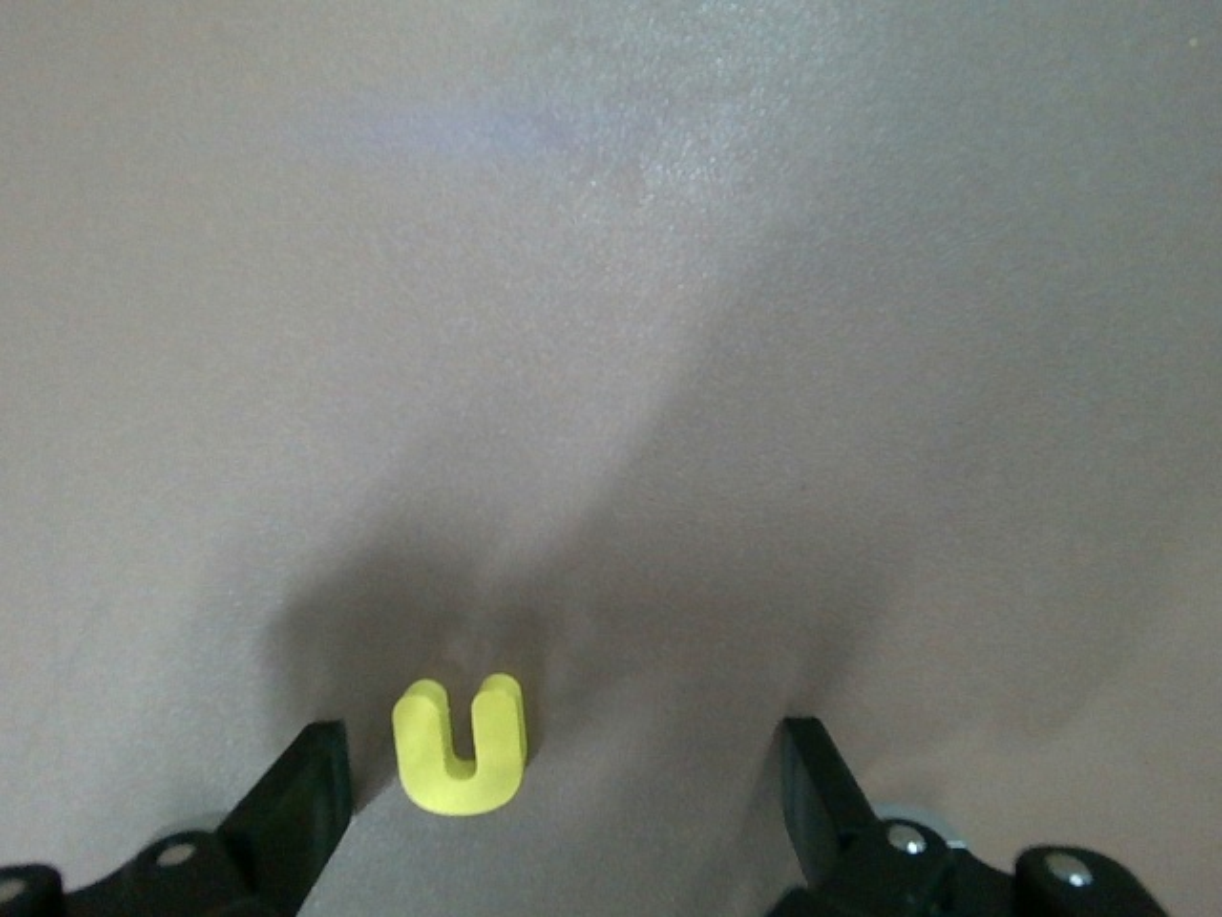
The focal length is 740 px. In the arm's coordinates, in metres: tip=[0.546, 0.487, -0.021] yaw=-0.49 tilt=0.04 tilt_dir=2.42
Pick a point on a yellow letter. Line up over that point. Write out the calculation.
Yellow letter: at (459, 788)
Where the gripper would land: (566, 730)
Error right in the image ≈ -0.018 m
Error up in the image ≈ 0.002 m
Image right, in the arm's axes = (cos(yaw), sin(yaw)) = (cos(-0.49), sin(-0.49)) = (0.882, -0.471)
Image up, in the arm's axes = (-sin(yaw), cos(yaw)) = (0.471, 0.882)
Move = error right × image right + error up × image up = -0.018 × (0.882, -0.471) + 0.002 × (0.471, 0.882) = (-0.015, 0.010) m
Goal = tip + move = (0.546, 0.487) + (-0.015, 0.010) = (0.531, 0.497) m
Length of the move = √((-0.015)² + 0.010²) = 0.018 m
Lined up before moving (within 0.02 m)? 0.018 < 0.02, so yes
